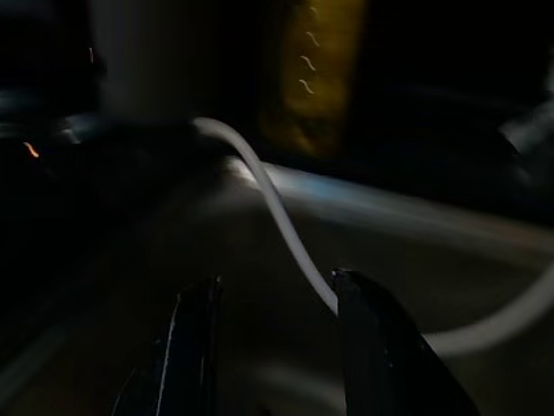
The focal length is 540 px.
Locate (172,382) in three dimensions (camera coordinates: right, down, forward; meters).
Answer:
(-0.015, 0.025, 0.074)

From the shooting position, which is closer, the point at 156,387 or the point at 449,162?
the point at 156,387

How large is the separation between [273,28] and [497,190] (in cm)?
22.7

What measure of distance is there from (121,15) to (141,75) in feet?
0.162

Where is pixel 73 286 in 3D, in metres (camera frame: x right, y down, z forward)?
(-0.113, 0.043, 0.289)

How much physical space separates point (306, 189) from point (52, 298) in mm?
232

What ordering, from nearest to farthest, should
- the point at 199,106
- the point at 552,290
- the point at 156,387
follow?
the point at 156,387
the point at 552,290
the point at 199,106

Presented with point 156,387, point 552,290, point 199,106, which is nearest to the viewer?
point 156,387

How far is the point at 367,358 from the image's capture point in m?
0.090

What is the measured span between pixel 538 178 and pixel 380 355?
0.396 m

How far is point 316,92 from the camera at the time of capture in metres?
0.462

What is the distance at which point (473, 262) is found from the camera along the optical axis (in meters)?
0.417

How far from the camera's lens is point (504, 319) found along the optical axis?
0.405 metres

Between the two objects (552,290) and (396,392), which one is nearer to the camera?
(396,392)

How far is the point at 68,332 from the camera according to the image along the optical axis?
0.931ft

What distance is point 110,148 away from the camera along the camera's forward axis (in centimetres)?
42.9

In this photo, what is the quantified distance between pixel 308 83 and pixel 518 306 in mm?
241

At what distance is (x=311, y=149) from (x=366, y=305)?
389 mm

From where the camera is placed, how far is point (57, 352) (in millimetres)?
276

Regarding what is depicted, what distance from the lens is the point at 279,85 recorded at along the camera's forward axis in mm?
477

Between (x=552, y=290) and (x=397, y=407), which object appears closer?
(x=397, y=407)

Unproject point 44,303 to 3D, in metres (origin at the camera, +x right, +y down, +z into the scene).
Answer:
(-0.122, 0.050, 0.270)

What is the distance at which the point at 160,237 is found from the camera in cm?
37.0
